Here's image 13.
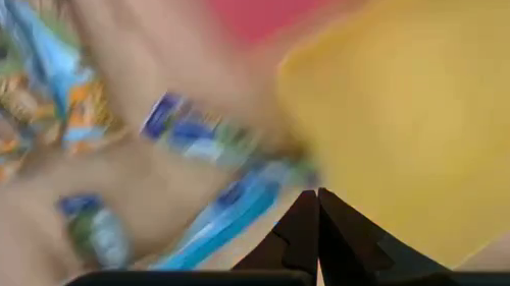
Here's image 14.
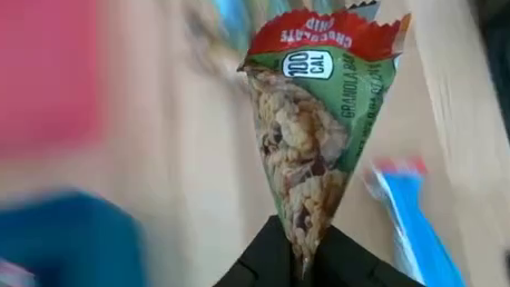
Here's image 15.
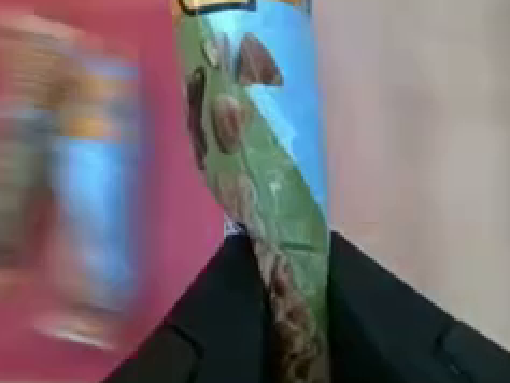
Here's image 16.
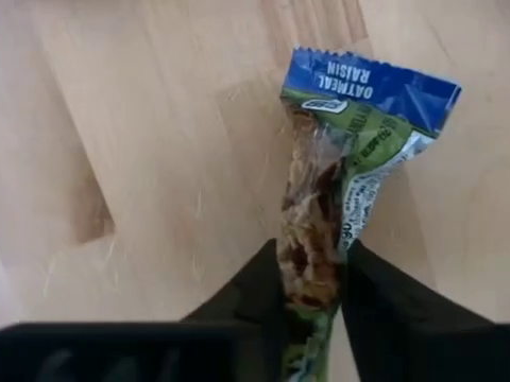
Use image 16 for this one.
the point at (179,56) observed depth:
100mm
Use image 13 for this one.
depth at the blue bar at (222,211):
238mm
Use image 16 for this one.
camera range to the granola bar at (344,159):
73mm
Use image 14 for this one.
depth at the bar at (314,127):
83mm
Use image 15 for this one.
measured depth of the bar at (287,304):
85mm
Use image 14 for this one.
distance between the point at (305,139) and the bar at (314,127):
4mm
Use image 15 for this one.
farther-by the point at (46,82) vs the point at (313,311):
242mm
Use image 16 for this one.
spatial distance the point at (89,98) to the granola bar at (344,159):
80mm
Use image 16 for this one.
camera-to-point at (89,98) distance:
107mm
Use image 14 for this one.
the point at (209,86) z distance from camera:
286mm
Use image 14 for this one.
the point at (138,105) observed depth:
288mm
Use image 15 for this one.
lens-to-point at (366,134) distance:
311mm
